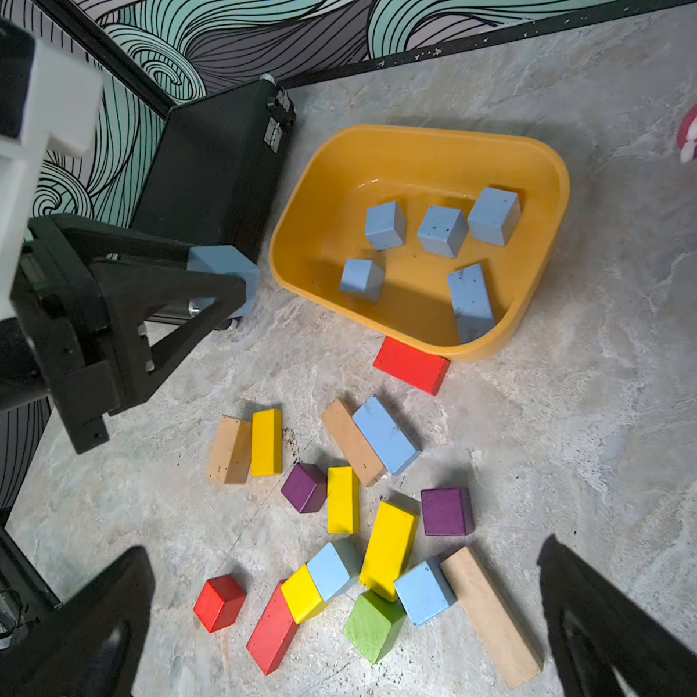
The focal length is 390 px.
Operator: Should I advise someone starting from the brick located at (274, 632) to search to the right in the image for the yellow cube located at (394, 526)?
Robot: Yes.
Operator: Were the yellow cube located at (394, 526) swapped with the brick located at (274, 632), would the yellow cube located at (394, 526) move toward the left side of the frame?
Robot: Yes.
